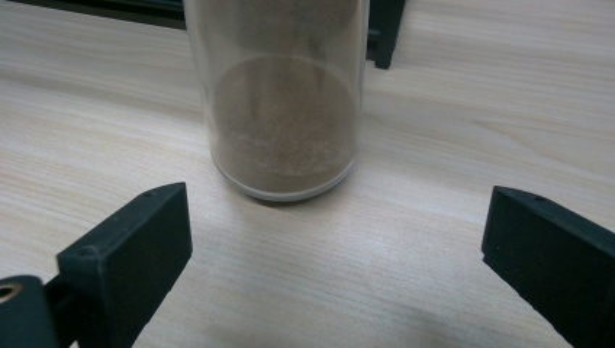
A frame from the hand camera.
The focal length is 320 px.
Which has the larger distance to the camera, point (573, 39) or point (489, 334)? point (573, 39)
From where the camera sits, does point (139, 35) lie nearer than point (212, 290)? nope
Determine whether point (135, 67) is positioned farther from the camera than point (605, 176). yep
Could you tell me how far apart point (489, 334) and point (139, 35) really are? 36.3 cm
